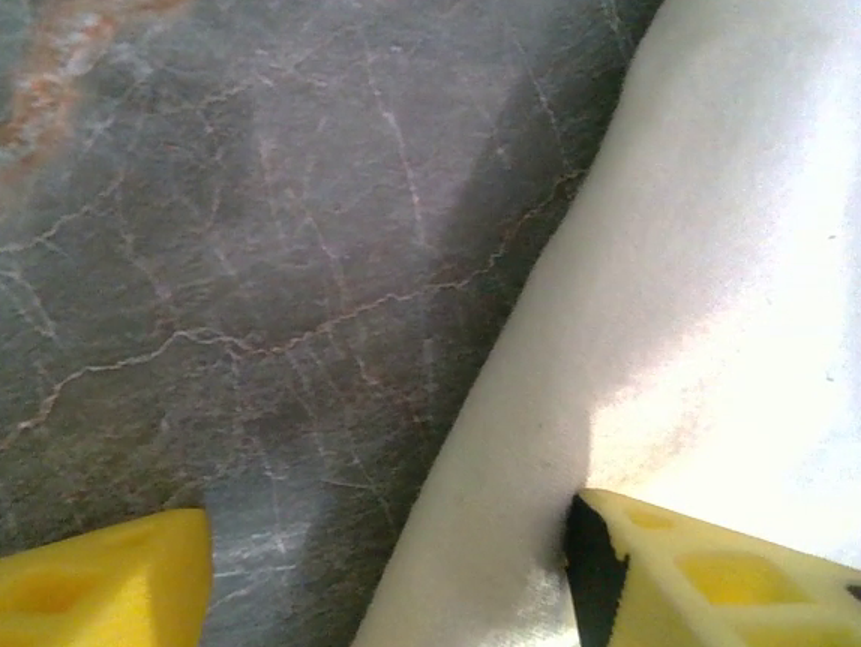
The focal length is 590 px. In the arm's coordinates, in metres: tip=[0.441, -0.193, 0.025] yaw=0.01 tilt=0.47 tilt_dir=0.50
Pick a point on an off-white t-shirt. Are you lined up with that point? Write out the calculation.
Off-white t-shirt: pixel (716, 242)
Going straight down, the gripper lands at: (360, 489)
Error right in the picture ≈ 0.057 m
Error up in the picture ≈ 0.040 m
Picture right, in the arm's axes = (cos(yaw), sin(yaw)) = (cos(0.01), sin(0.01)) = (1.000, 0.010)
Picture up, in the arm's axes = (-sin(yaw), cos(yaw)) = (-0.010, 1.000)
Move = error right · picture right + error up · picture up = 0.057 · (1.000, 0.010) + 0.040 · (-0.010, 1.000) = (0.057, 0.041) m
New position = tip + move = (0.441, -0.193) + (0.057, 0.041) = (0.498, -0.152) m
Length of the move = √(0.057² + 0.041²) = 0.070 m
Lined up (within 0.02 m)? 0.070 ≥ 0.02, so no
